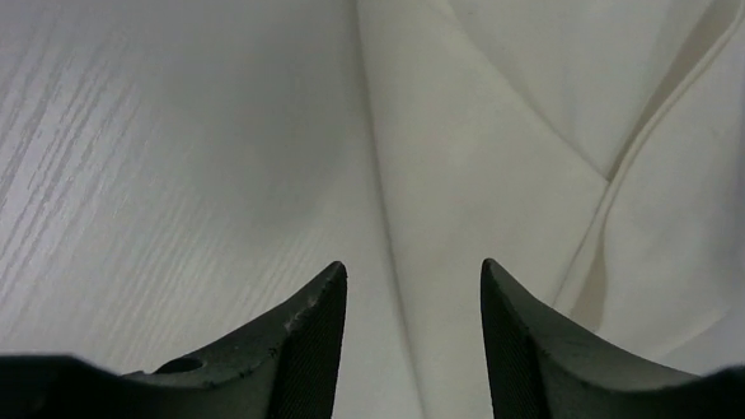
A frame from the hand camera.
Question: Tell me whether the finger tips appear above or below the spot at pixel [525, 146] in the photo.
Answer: Below.

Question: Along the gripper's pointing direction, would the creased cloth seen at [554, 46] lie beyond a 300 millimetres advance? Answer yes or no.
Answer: No.

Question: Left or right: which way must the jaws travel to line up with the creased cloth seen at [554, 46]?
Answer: right

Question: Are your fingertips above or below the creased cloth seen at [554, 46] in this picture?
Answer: Below.

